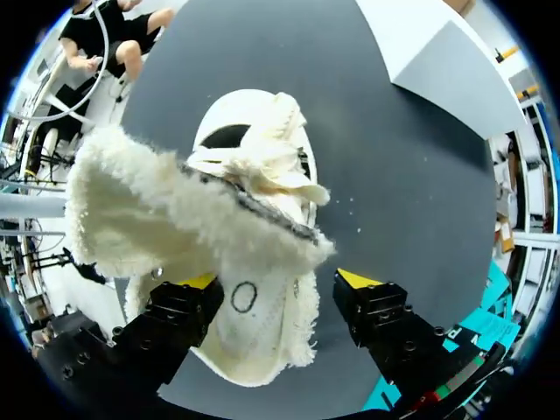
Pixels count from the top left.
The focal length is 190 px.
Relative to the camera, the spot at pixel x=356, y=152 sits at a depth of 17 centimetres.
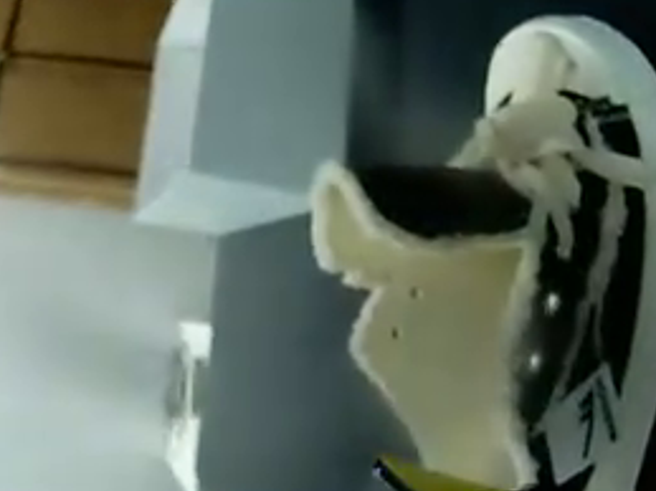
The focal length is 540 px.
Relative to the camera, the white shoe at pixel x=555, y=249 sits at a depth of 16 centimetres.
